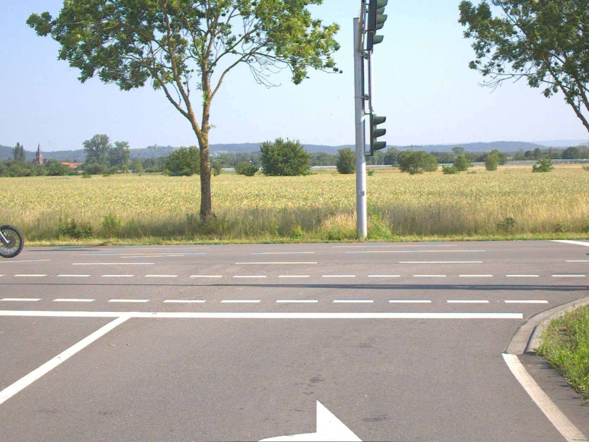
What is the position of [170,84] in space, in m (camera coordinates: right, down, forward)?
(-4.45, -4.86, 45.17)

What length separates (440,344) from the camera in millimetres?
11668

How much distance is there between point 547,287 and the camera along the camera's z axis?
56.6 feet

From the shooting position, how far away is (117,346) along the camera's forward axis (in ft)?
37.6

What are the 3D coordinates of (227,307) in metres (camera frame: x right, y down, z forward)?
(-0.79, 1.02, 14.96)

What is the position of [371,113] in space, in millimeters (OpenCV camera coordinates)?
(2133, -2950, 35039)

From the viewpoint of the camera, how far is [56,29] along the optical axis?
4165cm

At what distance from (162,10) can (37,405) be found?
33.1 meters

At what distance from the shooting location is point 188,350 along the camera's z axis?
11.3 metres

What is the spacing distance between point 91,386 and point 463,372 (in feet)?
9.64

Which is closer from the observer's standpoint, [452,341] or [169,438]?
[169,438]

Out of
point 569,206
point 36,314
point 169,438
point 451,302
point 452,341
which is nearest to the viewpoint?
point 169,438

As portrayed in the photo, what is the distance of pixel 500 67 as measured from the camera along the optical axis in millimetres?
45178

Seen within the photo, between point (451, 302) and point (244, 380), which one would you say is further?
point (451, 302)

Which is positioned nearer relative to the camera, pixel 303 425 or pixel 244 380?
pixel 303 425

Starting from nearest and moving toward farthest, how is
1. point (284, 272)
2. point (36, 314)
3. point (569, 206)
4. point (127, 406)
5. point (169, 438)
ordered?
point (169, 438) < point (127, 406) < point (36, 314) < point (284, 272) < point (569, 206)

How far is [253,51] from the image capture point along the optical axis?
41749 millimetres

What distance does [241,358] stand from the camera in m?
10.7

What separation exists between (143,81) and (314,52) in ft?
24.9

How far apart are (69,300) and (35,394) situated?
22.5 feet

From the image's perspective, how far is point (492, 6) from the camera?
44425mm

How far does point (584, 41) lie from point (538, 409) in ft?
115

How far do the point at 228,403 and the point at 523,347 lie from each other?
12.7 feet
